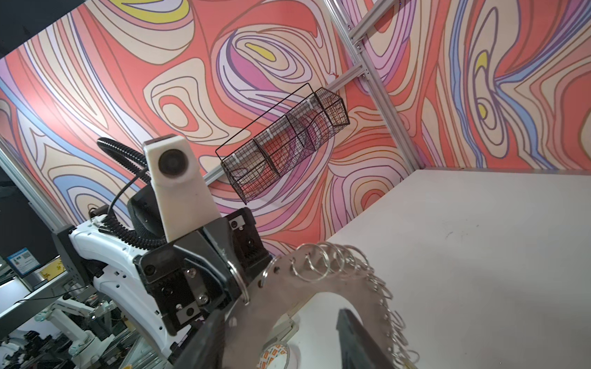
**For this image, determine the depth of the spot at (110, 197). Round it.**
26 inches

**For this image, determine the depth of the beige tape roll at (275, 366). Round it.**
17 inches

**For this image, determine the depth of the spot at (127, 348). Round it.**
38 inches

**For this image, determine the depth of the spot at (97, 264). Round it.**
15 inches

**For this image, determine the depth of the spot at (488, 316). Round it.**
13 inches

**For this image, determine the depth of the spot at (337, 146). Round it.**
31 inches

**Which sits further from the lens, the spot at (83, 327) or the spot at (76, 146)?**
the spot at (83, 327)

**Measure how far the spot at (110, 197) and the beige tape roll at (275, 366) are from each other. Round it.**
24 inches

